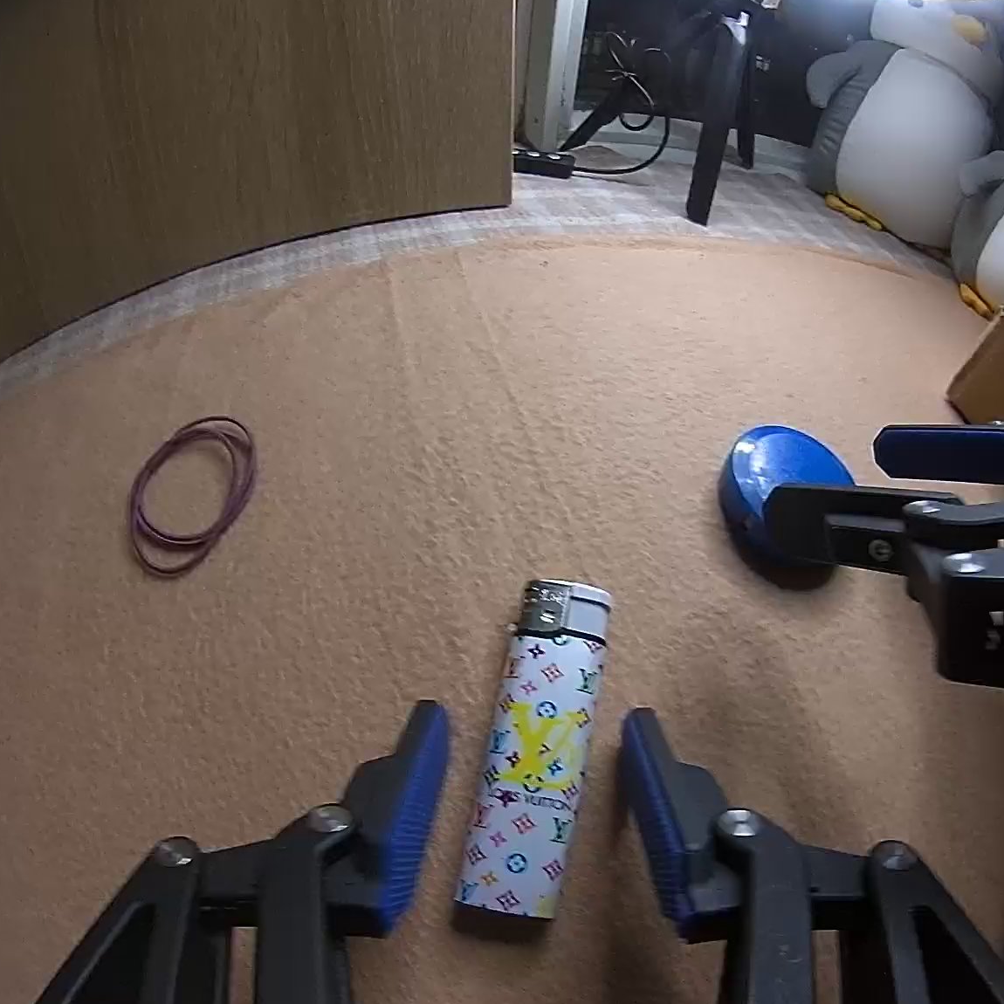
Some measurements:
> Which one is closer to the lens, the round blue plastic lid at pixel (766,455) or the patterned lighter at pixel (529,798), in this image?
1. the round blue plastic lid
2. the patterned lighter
2. the patterned lighter
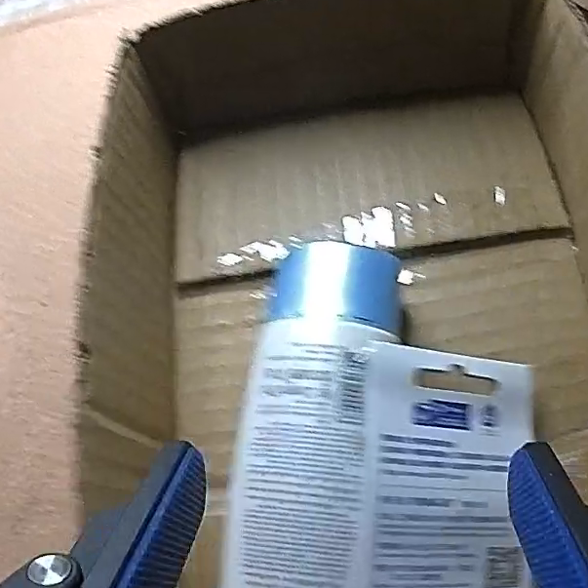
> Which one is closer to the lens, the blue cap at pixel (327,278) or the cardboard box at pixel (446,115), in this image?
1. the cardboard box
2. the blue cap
2. the blue cap
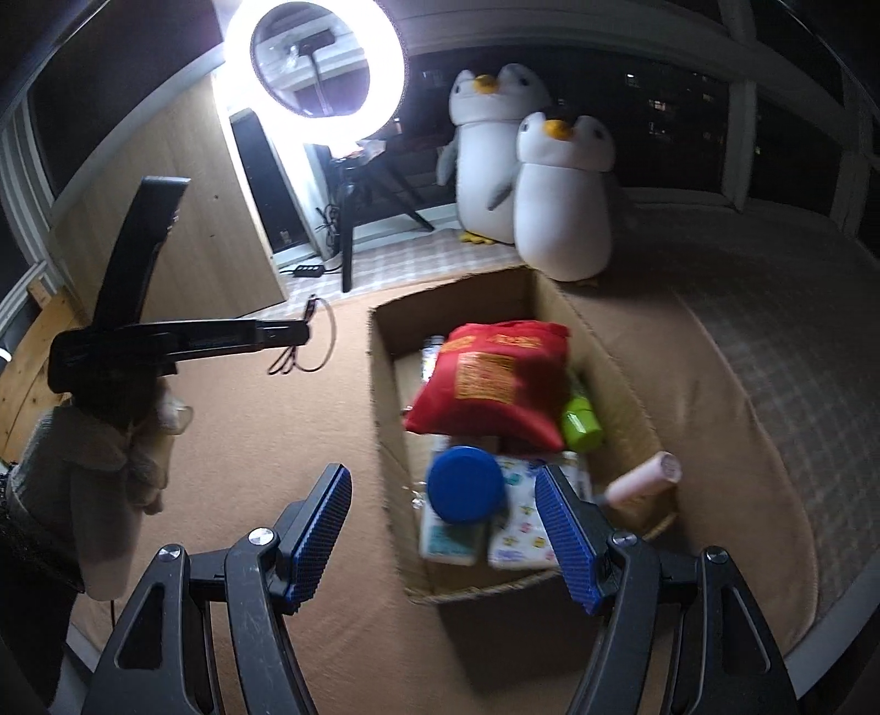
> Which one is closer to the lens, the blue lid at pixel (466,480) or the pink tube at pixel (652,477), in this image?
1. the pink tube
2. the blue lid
1. the pink tube
